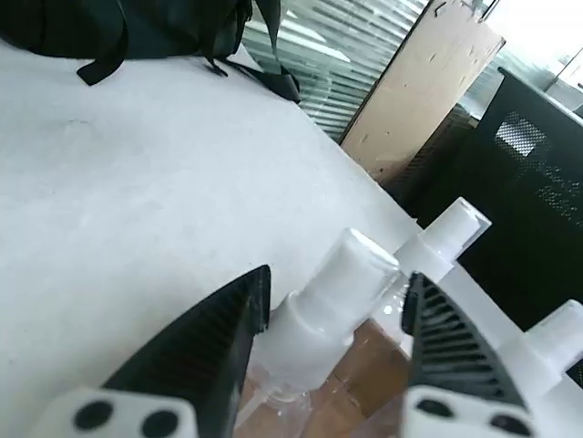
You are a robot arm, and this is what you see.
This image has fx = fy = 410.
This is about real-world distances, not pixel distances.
### I want to know how far the spot at <59, 178> is from the spot at <97, 40>. Reply in plain English.
The distance is about 19.3 centimeters.

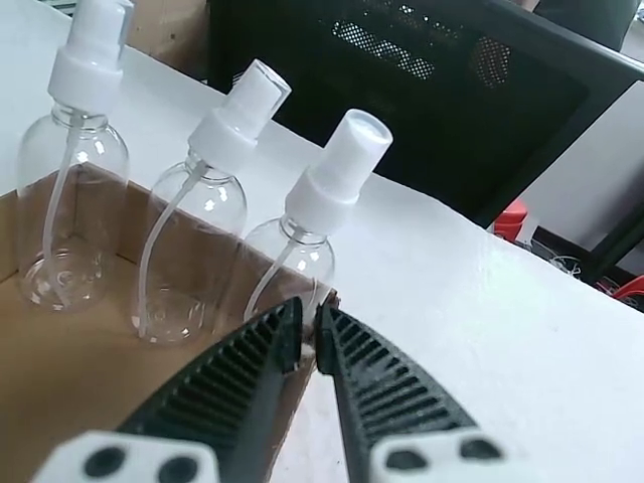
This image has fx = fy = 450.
### I want to know how far the spot at <584, 265> is from the spot at <487, 251>. Reply in plain English.
The distance is about 154.5 centimeters.

